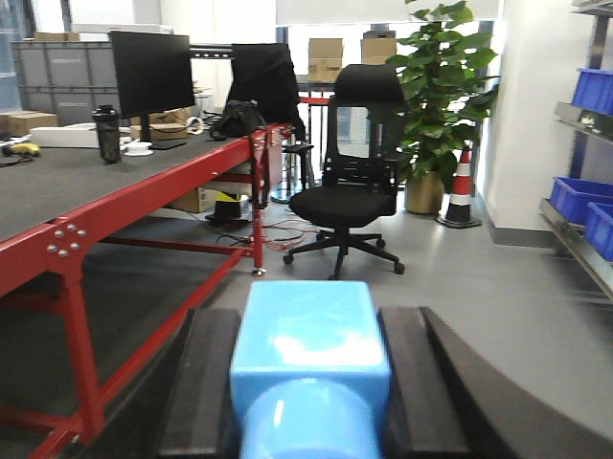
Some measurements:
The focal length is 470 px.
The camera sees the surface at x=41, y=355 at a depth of 1.86m.
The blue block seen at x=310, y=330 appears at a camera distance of 0.09m.
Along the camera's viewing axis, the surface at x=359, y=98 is 2.62m out.
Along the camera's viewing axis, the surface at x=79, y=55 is 2.15m out.
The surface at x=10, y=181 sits 1.50m from the camera.
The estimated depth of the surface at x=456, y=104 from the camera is 3.24m.
